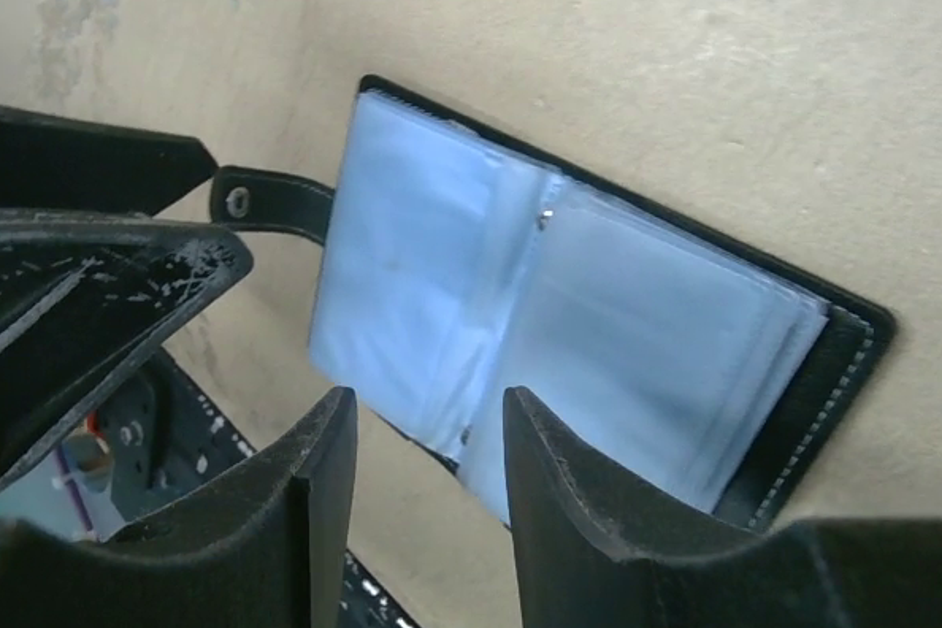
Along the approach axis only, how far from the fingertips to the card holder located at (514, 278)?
about 0.042 meters
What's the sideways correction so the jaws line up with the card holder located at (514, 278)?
0.022 meters right
